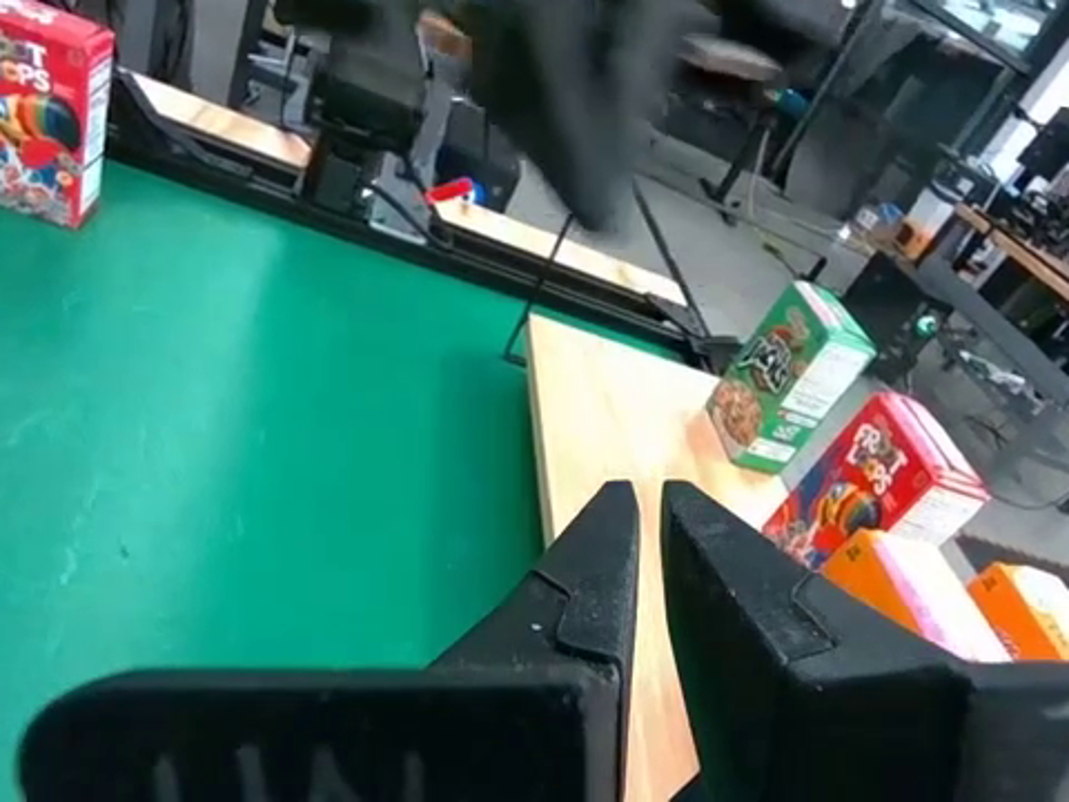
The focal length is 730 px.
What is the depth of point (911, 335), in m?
3.306
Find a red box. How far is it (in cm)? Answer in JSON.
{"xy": [21, 54], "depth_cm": 40.7}
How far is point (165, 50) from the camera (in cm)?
152.8
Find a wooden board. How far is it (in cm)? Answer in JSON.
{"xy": [624, 426], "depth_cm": 50.4}
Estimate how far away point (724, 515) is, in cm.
9.3
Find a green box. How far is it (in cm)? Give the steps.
Pixel: (807, 355)
Endpoints: (726, 451), (843, 308)
Size in pixels = sqrt((843 - 726)^2 + (451 - 308)^2) = 185 px
True size ≈ 12.8 cm
Depth = focal length * true size / size in pixels = 730 * 12.8 / 185 = 50.5 cm
